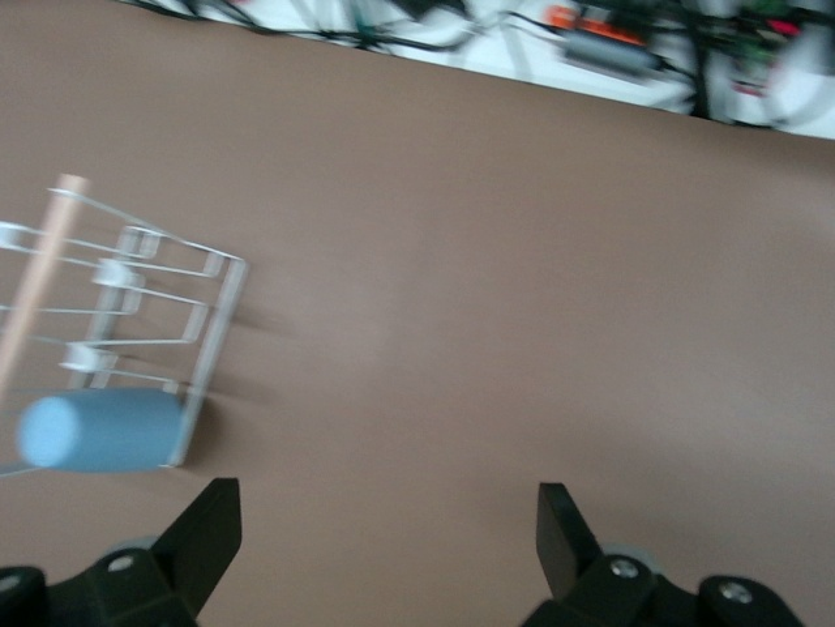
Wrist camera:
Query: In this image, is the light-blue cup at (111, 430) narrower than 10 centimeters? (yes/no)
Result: Yes
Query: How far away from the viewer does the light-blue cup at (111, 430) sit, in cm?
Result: 40.0
